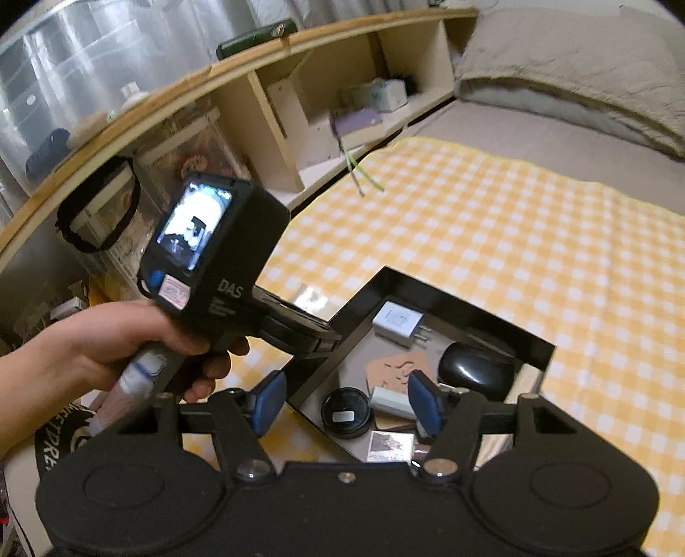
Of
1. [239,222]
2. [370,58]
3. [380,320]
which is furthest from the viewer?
[370,58]

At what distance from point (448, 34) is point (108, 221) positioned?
1.115 metres

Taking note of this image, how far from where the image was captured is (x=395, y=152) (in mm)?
642

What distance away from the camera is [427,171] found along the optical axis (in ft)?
1.911

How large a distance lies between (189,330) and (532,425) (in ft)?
0.528

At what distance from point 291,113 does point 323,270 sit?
35.6cm

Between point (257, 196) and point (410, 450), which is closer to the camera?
point (257, 196)

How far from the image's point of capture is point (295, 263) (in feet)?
1.580

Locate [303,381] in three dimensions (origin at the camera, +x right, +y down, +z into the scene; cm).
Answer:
(-4.6, 8.5, 31.2)

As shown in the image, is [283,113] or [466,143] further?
[466,143]

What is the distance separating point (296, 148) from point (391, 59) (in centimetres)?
65.3

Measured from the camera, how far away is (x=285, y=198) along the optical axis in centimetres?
58.0

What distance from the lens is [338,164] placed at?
0.622 meters

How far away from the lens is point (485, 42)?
0.641 meters

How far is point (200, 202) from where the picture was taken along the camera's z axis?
0.153 metres

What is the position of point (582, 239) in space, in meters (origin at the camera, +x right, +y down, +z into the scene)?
(0.361, -0.089, 0.393)

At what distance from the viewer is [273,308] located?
178 millimetres

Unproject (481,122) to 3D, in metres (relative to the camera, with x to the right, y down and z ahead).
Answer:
(0.348, -0.458, 0.697)

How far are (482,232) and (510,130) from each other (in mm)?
427

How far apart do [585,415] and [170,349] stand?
0.367 metres

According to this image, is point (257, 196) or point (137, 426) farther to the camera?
point (257, 196)

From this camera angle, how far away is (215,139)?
0.482 meters

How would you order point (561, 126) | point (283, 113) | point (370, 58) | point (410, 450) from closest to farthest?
point (410, 450)
point (283, 113)
point (561, 126)
point (370, 58)
